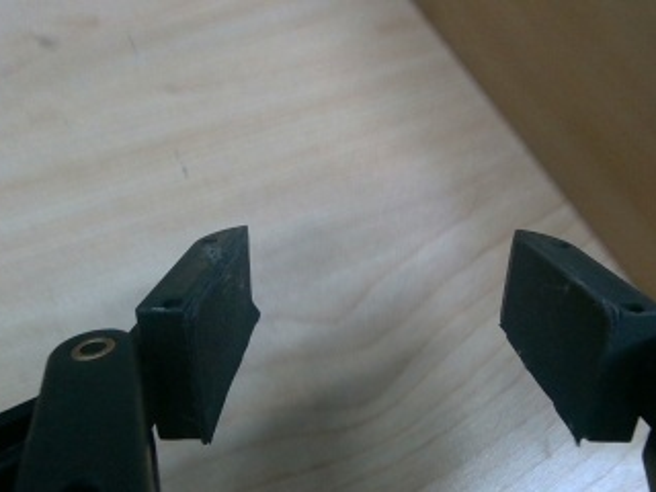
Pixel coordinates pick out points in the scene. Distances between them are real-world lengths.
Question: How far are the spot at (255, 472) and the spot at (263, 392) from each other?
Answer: approximately 0.020m

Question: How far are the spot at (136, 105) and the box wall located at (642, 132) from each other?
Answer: approximately 0.165m

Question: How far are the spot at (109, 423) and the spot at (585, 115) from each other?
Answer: approximately 0.142m

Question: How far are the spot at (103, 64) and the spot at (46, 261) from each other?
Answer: approximately 0.085m

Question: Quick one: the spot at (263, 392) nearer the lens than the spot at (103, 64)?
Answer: yes

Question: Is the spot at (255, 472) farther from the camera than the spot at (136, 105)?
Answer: no

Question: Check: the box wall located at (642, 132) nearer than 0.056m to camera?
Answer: no

